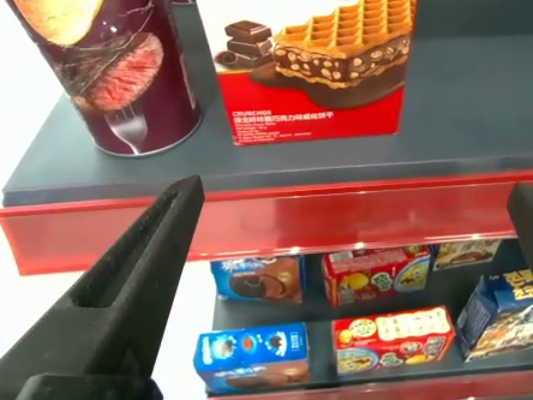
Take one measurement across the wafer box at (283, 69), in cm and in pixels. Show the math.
Real size ≈ 9.4 cm
Edge pixels: (216, 69), (406, 69)
Apparent size = 406 - 216 = 190 px
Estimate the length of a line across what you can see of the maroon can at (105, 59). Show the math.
Real size ≈ 6.4 cm
Edge pixels: (64, 85), (172, 18)
Apparent size = sqrt((172 - 64)^2 + (85 - 18)^2) = 127 px
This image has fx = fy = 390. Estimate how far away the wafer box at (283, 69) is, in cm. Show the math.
Distance from the camera = focal length * real size / apparent size = 390 * 9.4 / 190 = 19.3 cm
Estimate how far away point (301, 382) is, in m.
0.498
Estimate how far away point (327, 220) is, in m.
0.216
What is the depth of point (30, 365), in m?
0.067
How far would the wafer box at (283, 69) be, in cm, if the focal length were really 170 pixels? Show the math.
Distance from the camera = focal length * real size / apparent size = 170 * 9.4 / 190 = 8.4 cm
